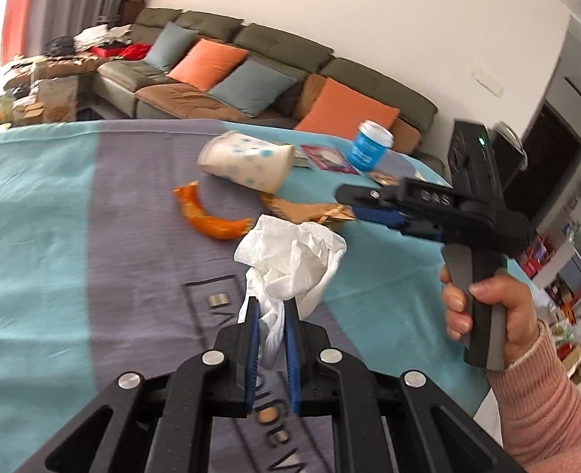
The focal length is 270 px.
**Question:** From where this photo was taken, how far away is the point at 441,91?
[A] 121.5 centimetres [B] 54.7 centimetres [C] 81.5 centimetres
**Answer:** A

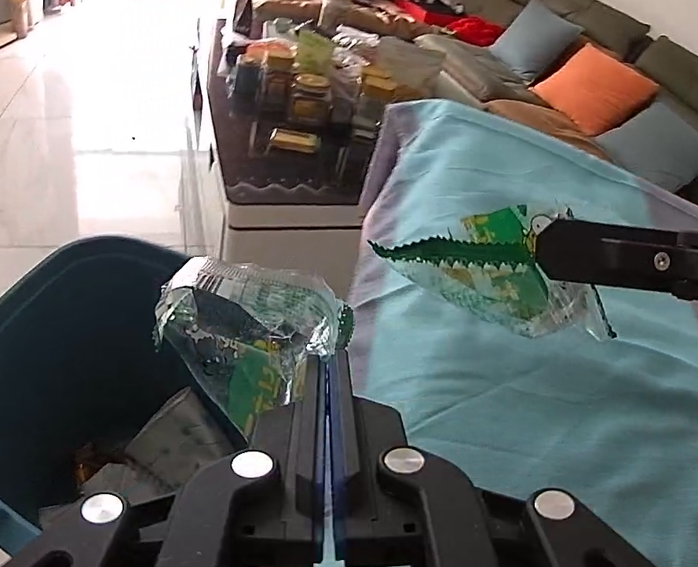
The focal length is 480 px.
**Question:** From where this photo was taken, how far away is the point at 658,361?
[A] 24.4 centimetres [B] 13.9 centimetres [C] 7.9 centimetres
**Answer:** A

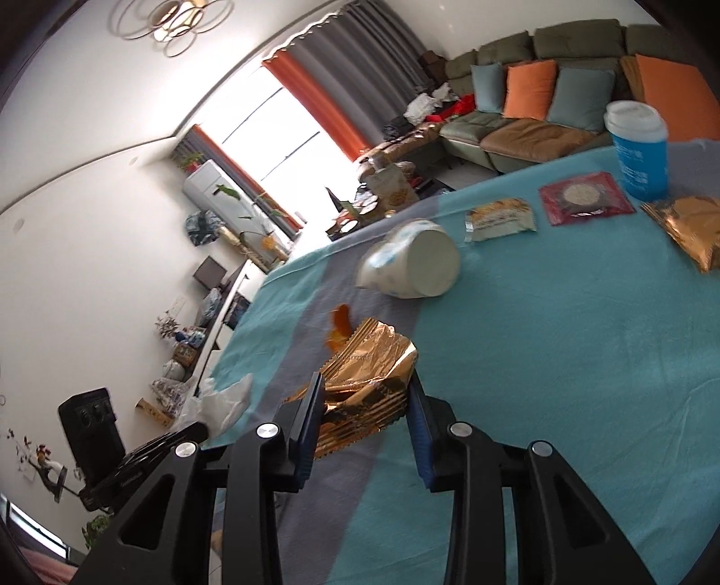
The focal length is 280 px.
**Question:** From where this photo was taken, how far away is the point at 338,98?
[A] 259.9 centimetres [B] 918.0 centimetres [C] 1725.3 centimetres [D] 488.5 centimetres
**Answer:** A

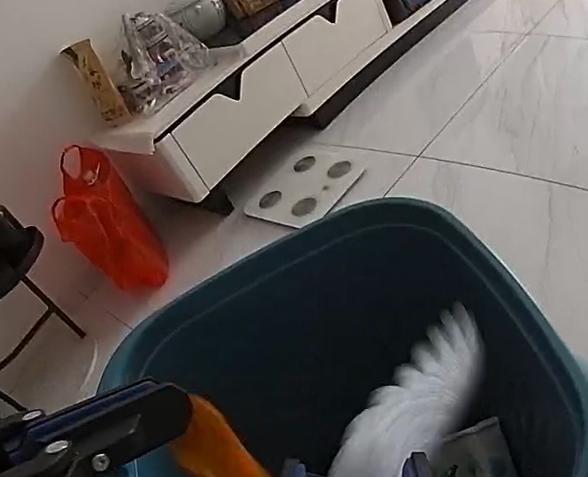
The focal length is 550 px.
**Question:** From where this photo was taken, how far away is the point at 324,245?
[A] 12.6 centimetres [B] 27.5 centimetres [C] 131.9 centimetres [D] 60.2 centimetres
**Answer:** B

